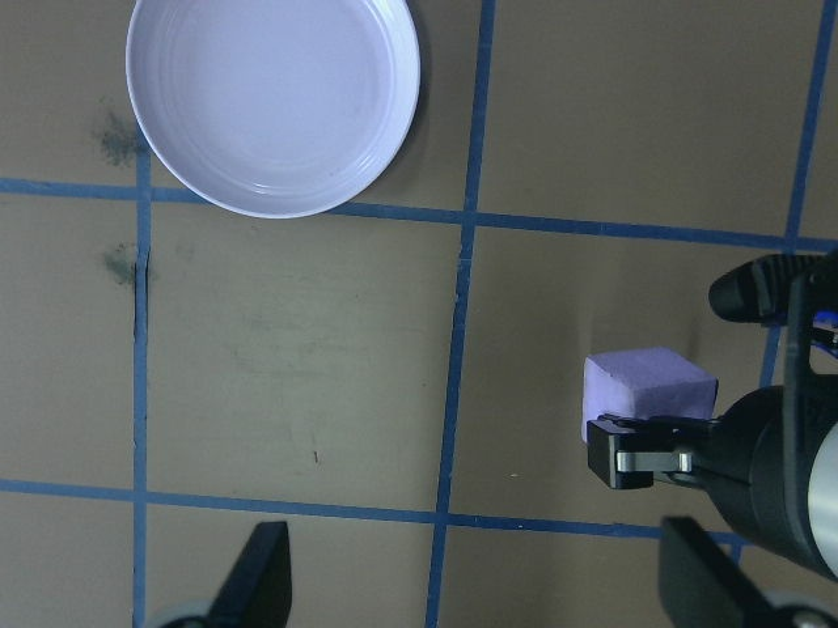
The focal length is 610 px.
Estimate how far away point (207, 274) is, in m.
0.45
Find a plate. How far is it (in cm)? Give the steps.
Location: (275, 105)
Endpoints: (134, 108), (414, 108)
Apparent size = 414 − 134 = 280 px
Physical size ≈ 19.0 cm
Depth = focal length × physical size / apparent size = 610 × 19.0 / 280 = 41.4 cm
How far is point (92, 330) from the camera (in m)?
0.46
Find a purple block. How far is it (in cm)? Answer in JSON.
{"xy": [642, 382], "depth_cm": 34.9}
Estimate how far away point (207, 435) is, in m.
0.47
